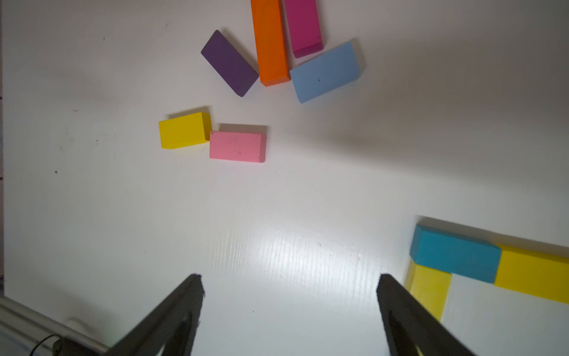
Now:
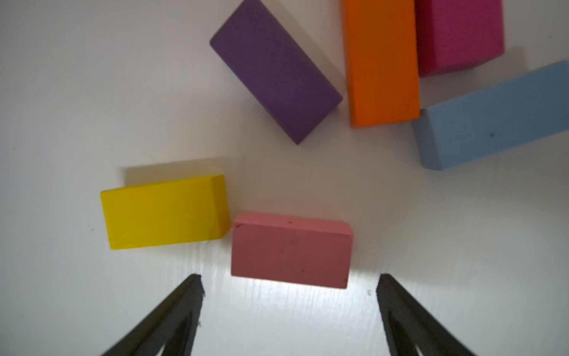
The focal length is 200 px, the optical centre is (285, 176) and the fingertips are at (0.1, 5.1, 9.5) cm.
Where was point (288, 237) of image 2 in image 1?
[233, 137]
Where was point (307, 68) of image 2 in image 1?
[240, 60]
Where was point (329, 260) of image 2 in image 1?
[251, 147]
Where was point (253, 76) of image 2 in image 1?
[216, 65]
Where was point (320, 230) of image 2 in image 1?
[246, 130]
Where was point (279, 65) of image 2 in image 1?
[227, 60]
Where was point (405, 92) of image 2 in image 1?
[280, 65]
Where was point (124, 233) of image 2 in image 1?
[168, 140]
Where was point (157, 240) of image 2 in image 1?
[180, 142]
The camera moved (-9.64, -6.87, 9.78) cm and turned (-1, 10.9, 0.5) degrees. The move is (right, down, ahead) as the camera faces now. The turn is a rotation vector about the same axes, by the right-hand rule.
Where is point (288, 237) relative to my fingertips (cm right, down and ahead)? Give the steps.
In image 1: (233, 137)
Lens distortion: small, but non-square pixels can throw off triangulation
Depth by eye ≈ 10.0 cm
Right of the camera = (x − centre x) × depth / focal length = (288 − 285) × 10.0 / 200 = 0.1 cm
Down from the camera = (y − centre y) × depth / focal length = (237 − 176) × 10.0 / 200 = 3.0 cm
From the fingertips = (right, down, depth) − fingertips = (0.1, 3.0, 10.0) − (0.1, 5.1, 9.5) = (0.0, -2.1, 0.5) cm
Between the fingers? maybe
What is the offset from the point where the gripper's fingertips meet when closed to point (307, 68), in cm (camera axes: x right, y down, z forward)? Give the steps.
In image 1: (240, 60)
Lens distortion: small
With the camera's turn undone = (240, 60) rotated by (1, -10.9, -0.5) degrees = (196, 48)
Parallax in x = 196 − 307 = -111 px
Pixels from centre = 196 − 285 = -89 px
Depth = (focal length × move right − pixels from centre × move ahead) / parallax = (200 × (-9.64) − (-89) × 9.78) / (-111) = (-1928 − (-870.42)) / (-111) = -1057.58 / (-111) = 9.5 cm
Right of the camera ≈ 1.0 cm
Down from the camera ≈ -4.8 cm
From the fingertips = (right, down, depth) − fingertips = (1.0, -4.8, 9.5) − (0.1, 5.1, 9.5) = (0.9, -9.9, 0.0) cm
Between the fingers? no
